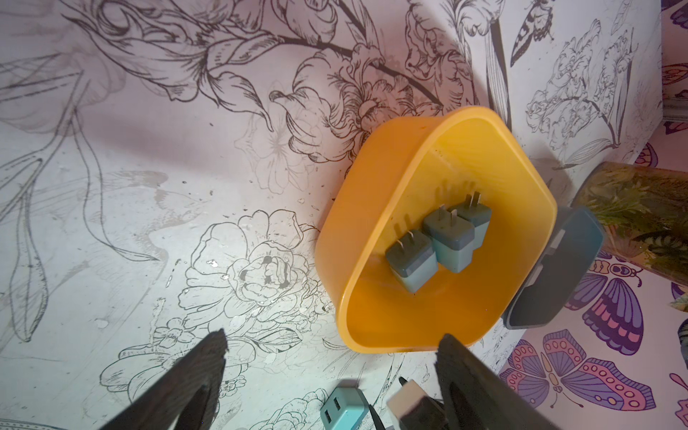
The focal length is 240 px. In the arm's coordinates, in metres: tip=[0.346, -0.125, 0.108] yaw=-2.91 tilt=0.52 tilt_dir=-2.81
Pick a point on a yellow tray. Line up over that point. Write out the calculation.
Yellow tray: at (335, 242)
Spot straight below the gripper: (266, 235)
Gap right in the image ≈ 0.037 m
Gap up in the image ≈ 0.003 m
Image right, in the arm's axes = (cos(yaw), sin(yaw)) = (cos(-2.91), sin(-2.91)) = (-0.973, -0.230)
Image up, in the arm's axes = (-sin(yaw), cos(yaw)) = (0.230, -0.973)
Move = gap right × image right + gap up × image up = 0.037 × (-0.973, -0.230) + 0.003 × (0.230, -0.973) = (-0.035, -0.011) m
Goal = tip + move = (0.346, -0.125) + (-0.035, -0.011) = (0.311, -0.136) m
Distance to move = √((-0.035)² + (-0.011)²) = 0.037 m
Lined up already (within 0.02 m)? 0.037 ≥ 0.02, so no
